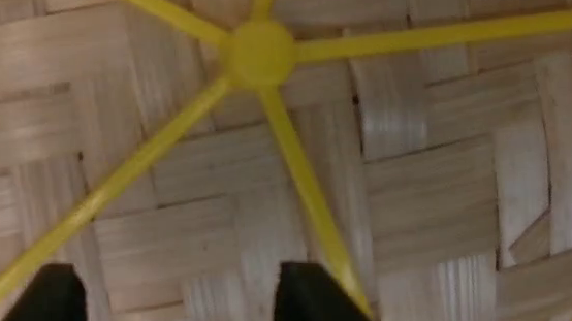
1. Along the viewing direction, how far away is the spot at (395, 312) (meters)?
0.206 m
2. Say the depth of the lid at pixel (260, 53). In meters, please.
0.178 m
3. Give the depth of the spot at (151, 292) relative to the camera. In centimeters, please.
19.3 cm
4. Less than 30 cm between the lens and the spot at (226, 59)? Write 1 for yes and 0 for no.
1
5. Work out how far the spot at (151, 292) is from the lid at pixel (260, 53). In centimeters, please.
5.6 cm
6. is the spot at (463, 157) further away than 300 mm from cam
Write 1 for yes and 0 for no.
0
